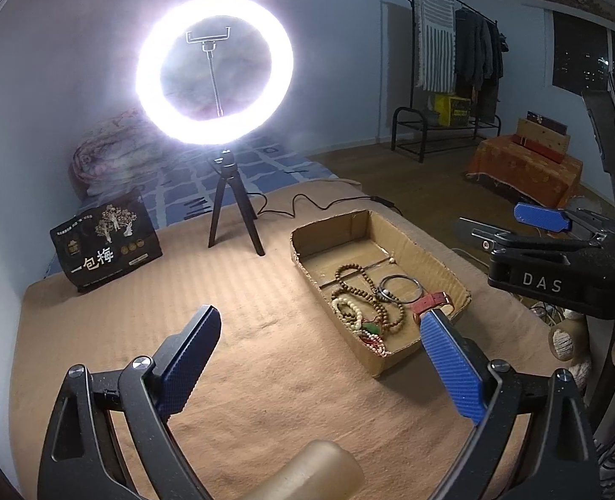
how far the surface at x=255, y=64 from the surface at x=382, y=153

1.744 m

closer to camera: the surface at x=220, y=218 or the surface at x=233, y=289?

The surface at x=233, y=289

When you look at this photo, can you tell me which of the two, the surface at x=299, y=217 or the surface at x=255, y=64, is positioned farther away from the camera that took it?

The surface at x=299, y=217

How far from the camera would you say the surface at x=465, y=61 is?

1.408 m

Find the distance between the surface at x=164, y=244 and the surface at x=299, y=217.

0.316 m

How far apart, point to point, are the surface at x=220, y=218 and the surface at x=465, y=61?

2.211 m

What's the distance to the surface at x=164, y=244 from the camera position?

0.530 m

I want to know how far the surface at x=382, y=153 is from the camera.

1.882 m

